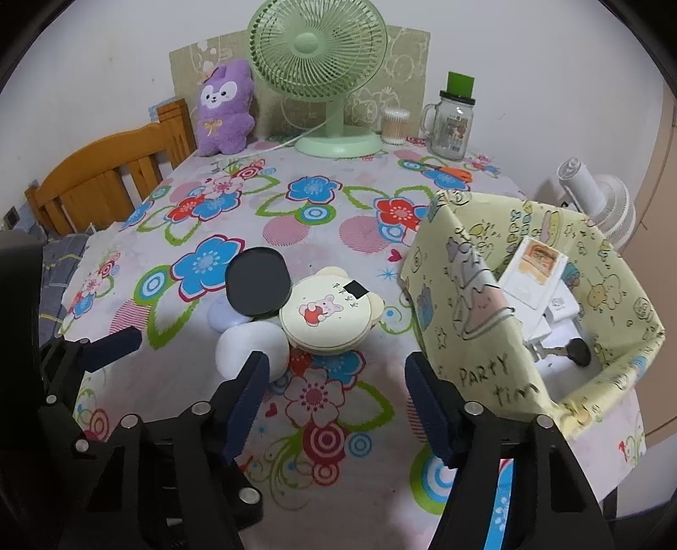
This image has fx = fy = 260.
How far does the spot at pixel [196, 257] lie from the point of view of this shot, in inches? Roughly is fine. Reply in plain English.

The estimated depth of the spot at pixel [196, 257] from the camera is 10 in.

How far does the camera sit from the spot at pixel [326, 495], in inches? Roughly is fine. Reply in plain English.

In camera coordinates, the spot at pixel [326, 495] has a depth of 5 in.

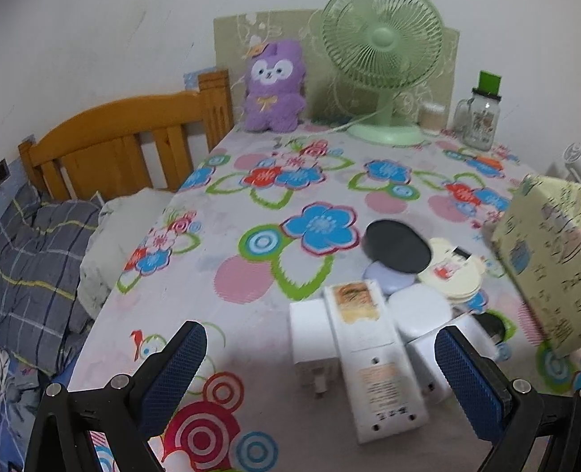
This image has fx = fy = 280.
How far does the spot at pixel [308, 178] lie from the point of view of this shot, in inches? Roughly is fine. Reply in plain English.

The estimated depth of the spot at pixel [308, 178] from the camera is 15 in.

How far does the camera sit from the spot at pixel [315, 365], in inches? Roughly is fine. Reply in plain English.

In camera coordinates, the spot at pixel [315, 365] has a depth of 6 in.

